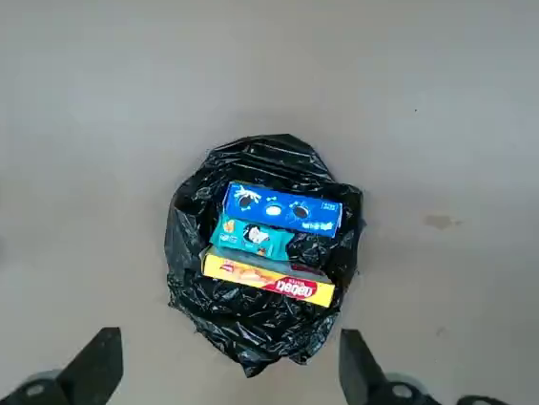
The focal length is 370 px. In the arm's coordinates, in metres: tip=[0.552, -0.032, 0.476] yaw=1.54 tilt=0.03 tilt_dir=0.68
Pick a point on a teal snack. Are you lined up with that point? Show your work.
Teal snack: at (247, 236)
Going straight down, the gripper lands at: (246, 208)
Offset right in the image ≈ 0.000 m
Offset up in the image ≈ -0.047 m
Image right, in the arm's axes = (cos(yaw), sin(yaw)) = (cos(1.54), sin(1.54)) = (0.031, 1.000)
Image up, in the arm's axes = (-sin(yaw), cos(yaw)) = (-1.000, 0.031)
Move = offset right · image right + offset up · image up = 0.000 · (0.031, 1.000) + (-0.047) · (-1.000, 0.031) = (0.047, -0.001) m
Goal = tip + move = (0.552, -0.032) + (0.047, -0.001) = (0.599, -0.033) m
Length of the move = √(0.047² + (-0.001)²) = 0.047 m
Lined up (within 0.02 m)? 0.047 ≥ 0.02, so no
